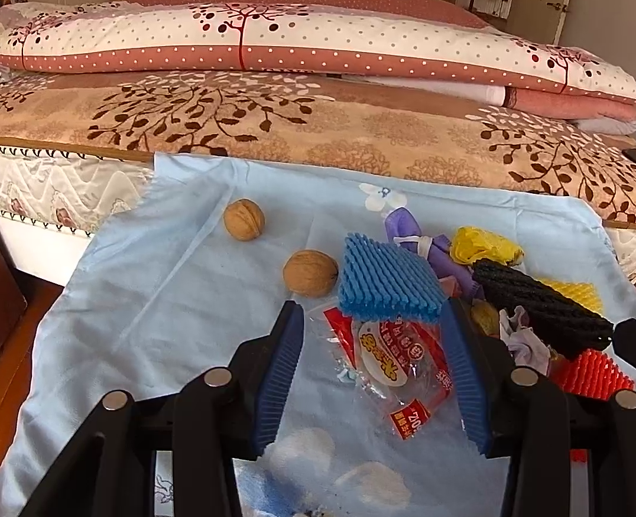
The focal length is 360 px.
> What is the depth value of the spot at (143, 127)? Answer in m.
about 0.451 m
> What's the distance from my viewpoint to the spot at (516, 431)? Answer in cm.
about 6.3 cm
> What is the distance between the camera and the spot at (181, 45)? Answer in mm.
about 560 mm
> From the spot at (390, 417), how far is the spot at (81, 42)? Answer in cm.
about 86.1 cm
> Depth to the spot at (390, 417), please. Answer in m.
about 0.171 m
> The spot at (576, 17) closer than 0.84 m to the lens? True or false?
false
